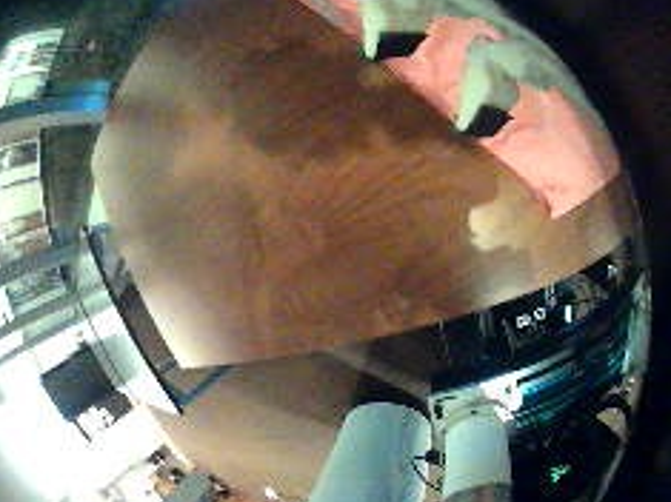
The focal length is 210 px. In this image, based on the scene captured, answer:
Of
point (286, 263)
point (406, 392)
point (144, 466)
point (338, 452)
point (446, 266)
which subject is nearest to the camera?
point (446, 266)

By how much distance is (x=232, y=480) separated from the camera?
7.130 ft

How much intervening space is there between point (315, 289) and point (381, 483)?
0.881 meters

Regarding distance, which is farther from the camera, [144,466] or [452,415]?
[144,466]

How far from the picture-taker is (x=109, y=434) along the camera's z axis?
1829mm

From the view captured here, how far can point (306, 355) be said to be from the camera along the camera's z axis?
114.8 cm

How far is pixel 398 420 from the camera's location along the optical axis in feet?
2.708

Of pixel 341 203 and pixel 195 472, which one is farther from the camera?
pixel 195 472

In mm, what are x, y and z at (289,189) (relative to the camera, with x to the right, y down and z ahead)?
(-42, -61, 209)

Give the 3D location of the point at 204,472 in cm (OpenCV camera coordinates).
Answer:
(-281.6, 526.3, 262.8)

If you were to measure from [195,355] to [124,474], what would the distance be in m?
7.673

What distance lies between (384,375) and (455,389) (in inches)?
35.81

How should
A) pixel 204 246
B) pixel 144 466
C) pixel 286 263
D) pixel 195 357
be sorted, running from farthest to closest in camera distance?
pixel 144 466 → pixel 195 357 → pixel 204 246 → pixel 286 263

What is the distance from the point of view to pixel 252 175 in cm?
21.6

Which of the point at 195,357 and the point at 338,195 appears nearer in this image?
the point at 338,195

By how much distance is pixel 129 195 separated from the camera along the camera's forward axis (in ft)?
0.929

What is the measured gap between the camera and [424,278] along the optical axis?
191 mm

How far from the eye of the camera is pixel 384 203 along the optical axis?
7.49 inches

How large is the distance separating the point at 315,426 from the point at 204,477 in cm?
476.3

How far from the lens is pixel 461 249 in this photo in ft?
0.586

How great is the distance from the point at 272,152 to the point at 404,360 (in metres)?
1.072

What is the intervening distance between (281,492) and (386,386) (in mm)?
2857

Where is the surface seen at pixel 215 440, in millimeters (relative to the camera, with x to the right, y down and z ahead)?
(-1530, 2621, 1867)
